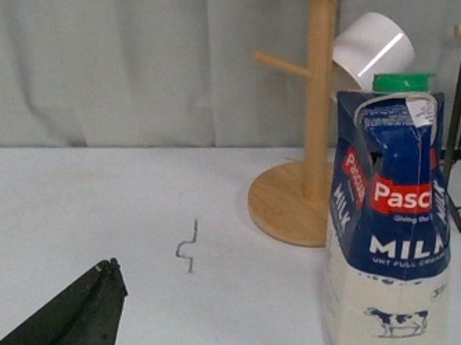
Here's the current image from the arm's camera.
Estimate the camera's range to the wooden mug tree. [mm] Digits only.
=> 530
so is the small white mug seen at 373,47 left of the tool tip or what
True or false?
=> false
Along the direction of approach, how far does the small white mug seen at 373,47 lie ahead of the tips in mm? Digits only.
=> 373
How far do I need to slide sideways to line up with the wooden mug tree in mm?
=> left: 7
